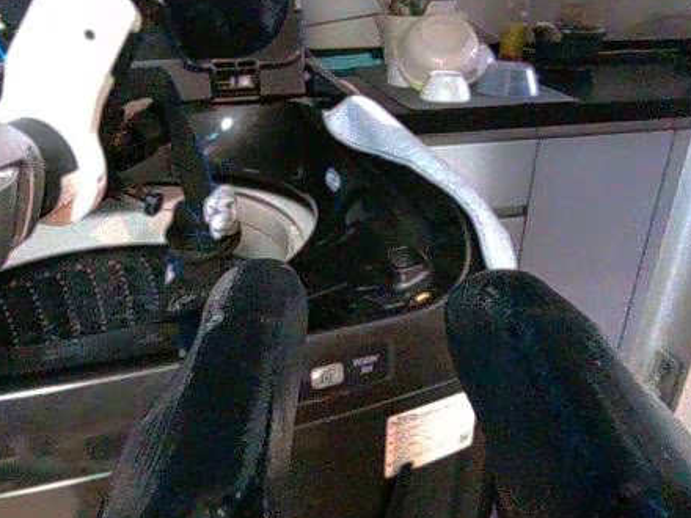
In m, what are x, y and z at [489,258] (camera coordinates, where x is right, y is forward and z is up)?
(0.081, 0.362, 0.001)

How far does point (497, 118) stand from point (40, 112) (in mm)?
774

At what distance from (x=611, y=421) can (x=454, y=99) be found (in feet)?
3.256

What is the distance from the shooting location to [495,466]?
83mm

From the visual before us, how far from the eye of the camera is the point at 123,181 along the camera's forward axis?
363 millimetres

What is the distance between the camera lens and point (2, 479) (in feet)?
1.011

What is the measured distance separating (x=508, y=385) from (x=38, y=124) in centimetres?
26.5

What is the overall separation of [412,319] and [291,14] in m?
0.401

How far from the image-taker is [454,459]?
400mm

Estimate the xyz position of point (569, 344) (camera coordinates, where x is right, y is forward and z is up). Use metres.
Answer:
(0.027, 0.078, -0.010)

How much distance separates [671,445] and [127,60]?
0.287 metres

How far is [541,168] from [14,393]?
87.2 cm

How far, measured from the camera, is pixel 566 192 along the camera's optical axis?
1031mm

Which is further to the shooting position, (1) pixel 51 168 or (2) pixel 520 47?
(2) pixel 520 47

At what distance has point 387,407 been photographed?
360 mm

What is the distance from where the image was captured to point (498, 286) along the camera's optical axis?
0.093m

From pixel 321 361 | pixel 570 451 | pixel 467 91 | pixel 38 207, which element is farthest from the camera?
pixel 467 91

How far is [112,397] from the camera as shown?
0.303 meters

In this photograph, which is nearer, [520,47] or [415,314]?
[415,314]

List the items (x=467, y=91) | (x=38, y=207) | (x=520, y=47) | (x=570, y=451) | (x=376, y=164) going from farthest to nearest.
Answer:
(x=520, y=47) > (x=467, y=91) > (x=376, y=164) > (x=38, y=207) > (x=570, y=451)

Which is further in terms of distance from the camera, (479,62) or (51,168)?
(479,62)

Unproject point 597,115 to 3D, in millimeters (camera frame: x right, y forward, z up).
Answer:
(383, 971, 219)

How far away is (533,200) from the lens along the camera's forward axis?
102.2 cm
